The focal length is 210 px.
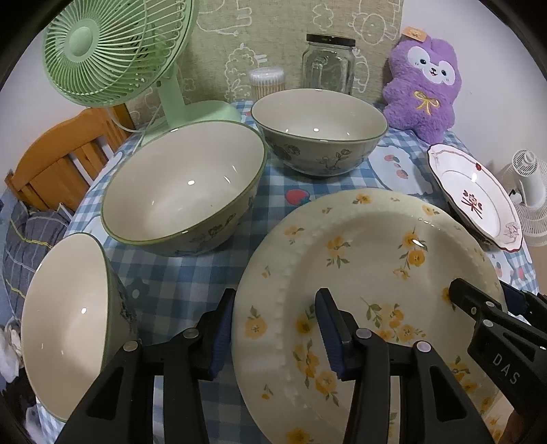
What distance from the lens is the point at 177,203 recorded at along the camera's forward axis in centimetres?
17.1

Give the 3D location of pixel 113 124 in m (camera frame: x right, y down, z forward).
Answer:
(-0.362, -0.255, 0.311)

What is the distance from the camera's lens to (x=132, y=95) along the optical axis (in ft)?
0.534

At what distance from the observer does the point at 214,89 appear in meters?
0.323

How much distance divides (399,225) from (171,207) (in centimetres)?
18.8

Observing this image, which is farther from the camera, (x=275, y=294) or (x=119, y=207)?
(x=119, y=207)

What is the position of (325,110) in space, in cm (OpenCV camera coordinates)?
(5.7, -14.5, 19.9)

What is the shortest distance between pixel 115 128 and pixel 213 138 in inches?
15.18

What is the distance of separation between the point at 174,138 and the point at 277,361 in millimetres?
190

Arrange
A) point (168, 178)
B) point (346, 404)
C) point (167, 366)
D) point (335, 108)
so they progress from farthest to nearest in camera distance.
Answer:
1. point (335, 108)
2. point (168, 178)
3. point (346, 404)
4. point (167, 366)

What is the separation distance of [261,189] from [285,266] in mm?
109

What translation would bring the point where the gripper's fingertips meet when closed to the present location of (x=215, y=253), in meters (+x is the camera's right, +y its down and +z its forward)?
(-0.048, -0.023, 0.035)

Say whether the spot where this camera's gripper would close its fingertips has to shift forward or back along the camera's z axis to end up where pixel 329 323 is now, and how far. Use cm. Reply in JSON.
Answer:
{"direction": "back", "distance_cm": 4.4}

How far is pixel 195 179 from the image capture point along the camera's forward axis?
0.175 m

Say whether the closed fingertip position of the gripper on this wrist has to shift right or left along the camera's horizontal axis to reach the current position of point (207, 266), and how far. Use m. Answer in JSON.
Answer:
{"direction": "left", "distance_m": 0.053}

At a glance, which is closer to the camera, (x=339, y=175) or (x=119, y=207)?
(x=119, y=207)

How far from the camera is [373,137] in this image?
134 mm

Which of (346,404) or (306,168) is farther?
(306,168)

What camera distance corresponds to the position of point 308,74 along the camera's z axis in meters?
0.228

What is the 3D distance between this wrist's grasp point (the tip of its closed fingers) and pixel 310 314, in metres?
0.027

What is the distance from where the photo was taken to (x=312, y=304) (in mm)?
120

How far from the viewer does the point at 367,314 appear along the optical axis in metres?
0.122

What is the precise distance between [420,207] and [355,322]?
115mm

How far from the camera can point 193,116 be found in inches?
11.00

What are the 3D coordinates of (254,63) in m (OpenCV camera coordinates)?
(-0.037, -0.318, 0.279)

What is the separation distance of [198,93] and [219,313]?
1.383 feet

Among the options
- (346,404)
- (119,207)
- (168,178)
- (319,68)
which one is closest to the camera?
(346,404)
